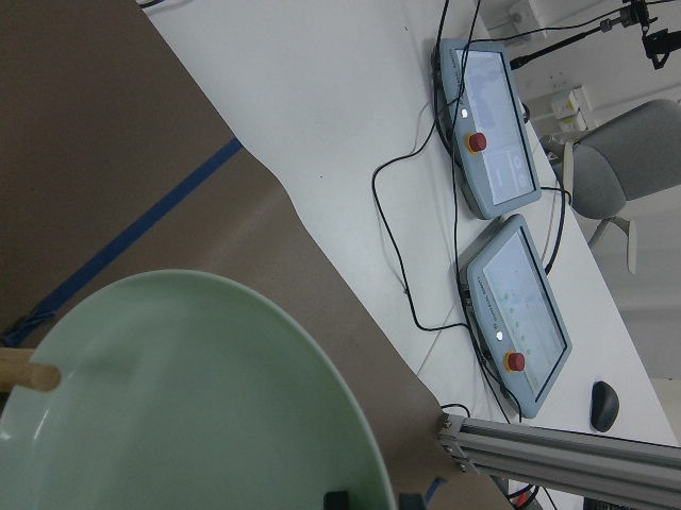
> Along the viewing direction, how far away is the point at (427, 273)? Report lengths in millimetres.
724 millimetres
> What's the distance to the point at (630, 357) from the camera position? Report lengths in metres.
1.238 metres
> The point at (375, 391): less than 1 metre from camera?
yes
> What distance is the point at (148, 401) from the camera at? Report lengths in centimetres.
21.9 centimetres
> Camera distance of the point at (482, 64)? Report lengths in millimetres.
836 millimetres
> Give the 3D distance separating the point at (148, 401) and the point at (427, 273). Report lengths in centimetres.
54.9 centimetres
